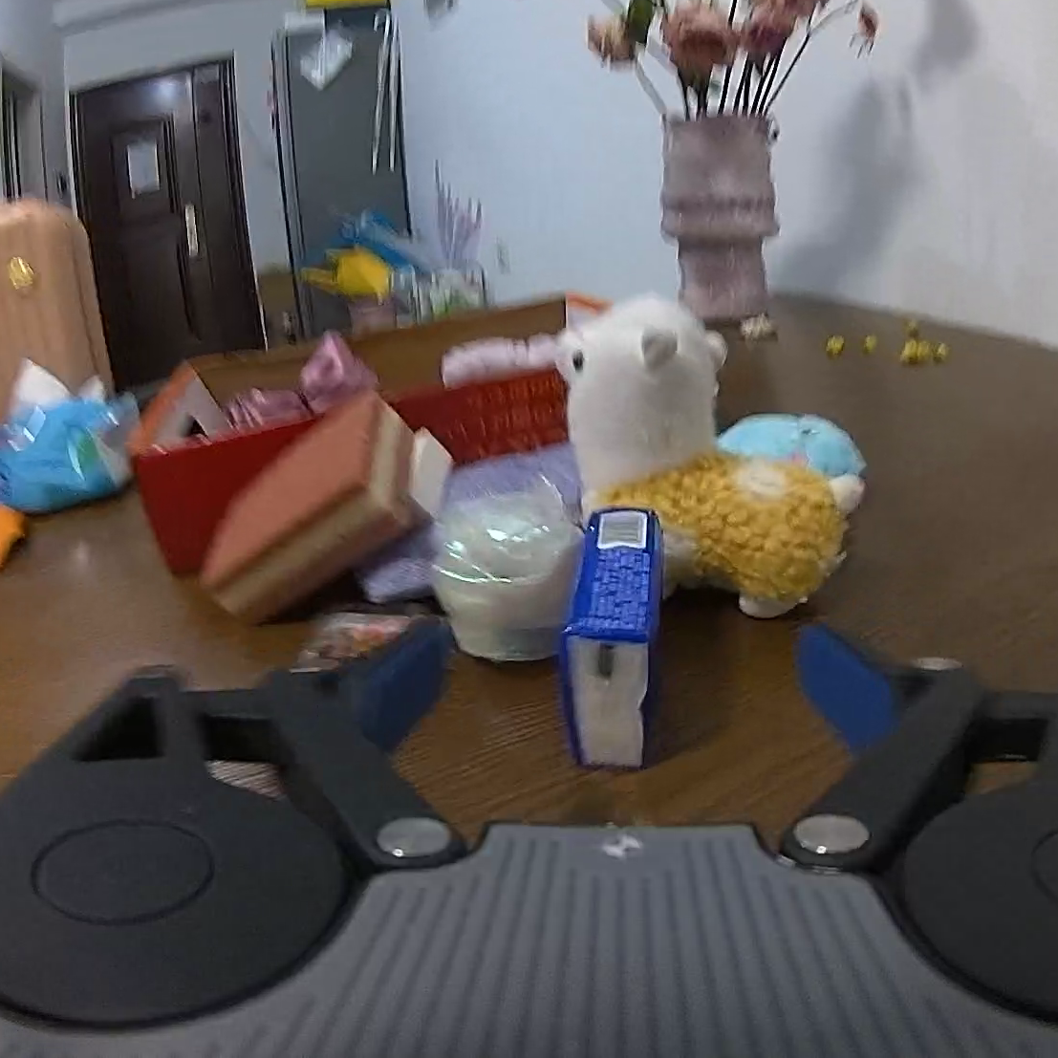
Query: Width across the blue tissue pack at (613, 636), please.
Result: 2.6 cm.
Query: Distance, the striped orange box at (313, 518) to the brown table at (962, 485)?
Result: 33.3 cm.
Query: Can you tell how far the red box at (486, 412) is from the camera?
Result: 37.0 cm.
